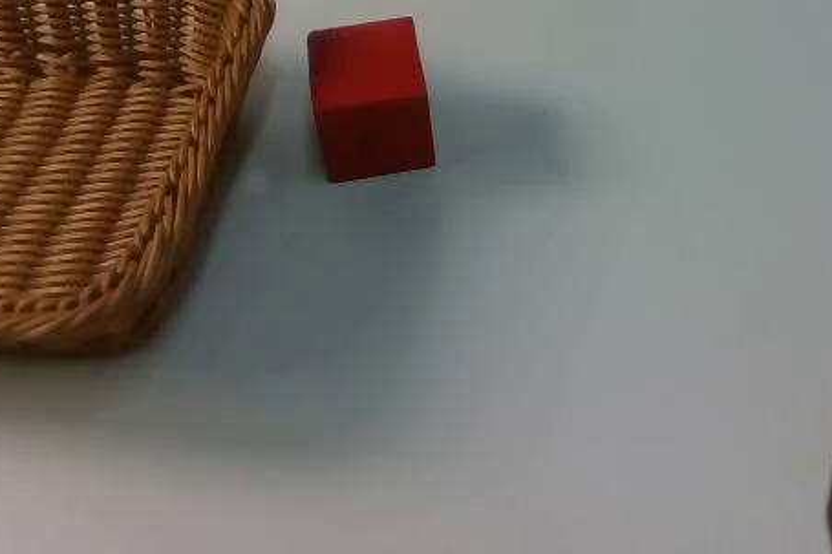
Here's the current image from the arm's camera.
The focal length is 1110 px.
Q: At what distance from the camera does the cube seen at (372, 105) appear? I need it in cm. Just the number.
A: 46.2
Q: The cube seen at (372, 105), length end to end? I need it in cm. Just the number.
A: 6.6
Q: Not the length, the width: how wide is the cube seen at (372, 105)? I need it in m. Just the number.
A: 0.047
